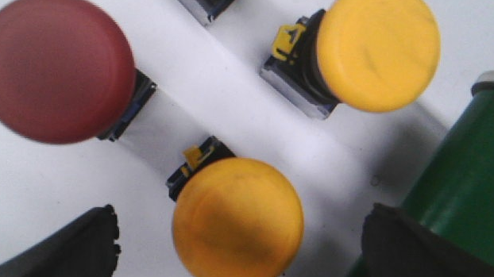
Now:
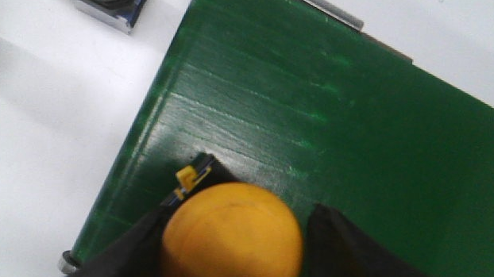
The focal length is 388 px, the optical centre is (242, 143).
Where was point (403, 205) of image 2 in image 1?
out of view
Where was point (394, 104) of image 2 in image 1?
out of view
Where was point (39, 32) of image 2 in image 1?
[209, 94]
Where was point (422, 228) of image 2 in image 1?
out of view
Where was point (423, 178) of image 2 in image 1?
out of view
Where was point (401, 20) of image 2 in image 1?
out of view
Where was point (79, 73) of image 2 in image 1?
[242, 151]
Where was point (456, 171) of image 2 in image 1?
out of view
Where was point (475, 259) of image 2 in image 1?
out of view
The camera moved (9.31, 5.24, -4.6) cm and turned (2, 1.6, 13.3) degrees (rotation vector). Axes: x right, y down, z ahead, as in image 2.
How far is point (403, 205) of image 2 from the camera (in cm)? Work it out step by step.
Match in image 1: out of view, so can't triangulate
Depth ~ 19.6 cm
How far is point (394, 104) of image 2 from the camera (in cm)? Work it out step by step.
Match in image 1: out of view, so can't triangulate
Depth ~ 19.6 cm
